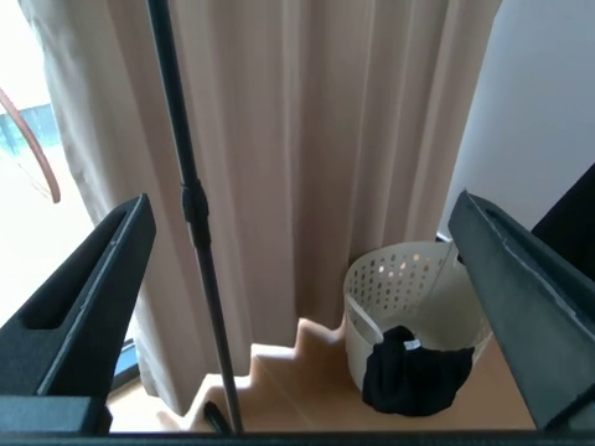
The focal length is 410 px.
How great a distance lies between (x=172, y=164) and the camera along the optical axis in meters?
0.776

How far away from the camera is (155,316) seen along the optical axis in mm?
870

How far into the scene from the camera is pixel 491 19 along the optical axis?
1127mm

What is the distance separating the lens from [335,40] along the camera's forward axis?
0.878 m

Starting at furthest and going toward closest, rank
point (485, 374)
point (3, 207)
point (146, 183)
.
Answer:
point (485, 374) > point (3, 207) > point (146, 183)

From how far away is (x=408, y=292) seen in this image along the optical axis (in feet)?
4.245

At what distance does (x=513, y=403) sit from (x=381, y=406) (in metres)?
0.484

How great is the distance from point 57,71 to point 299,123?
0.509 metres

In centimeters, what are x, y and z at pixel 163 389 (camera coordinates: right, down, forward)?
(-34.7, 43.0, 102.2)

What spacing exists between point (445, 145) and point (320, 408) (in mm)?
885

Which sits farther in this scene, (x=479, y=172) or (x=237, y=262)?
(x=479, y=172)

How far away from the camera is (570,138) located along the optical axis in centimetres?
111.2

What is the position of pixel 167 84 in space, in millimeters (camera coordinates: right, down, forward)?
(-136, -145, 416)

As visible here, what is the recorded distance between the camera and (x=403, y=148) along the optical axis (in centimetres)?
119.3

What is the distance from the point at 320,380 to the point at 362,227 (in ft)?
1.565

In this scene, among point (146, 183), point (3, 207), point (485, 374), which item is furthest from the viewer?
point (485, 374)

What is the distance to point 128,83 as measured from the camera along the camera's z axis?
0.672m

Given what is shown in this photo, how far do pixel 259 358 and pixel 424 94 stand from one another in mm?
925

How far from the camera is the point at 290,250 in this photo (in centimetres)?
103.5

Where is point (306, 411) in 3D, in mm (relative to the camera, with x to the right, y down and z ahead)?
(25, 532, 1139)

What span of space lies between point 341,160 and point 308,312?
54.6 centimetres

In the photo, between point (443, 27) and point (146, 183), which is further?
point (443, 27)

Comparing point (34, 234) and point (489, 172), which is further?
point (489, 172)
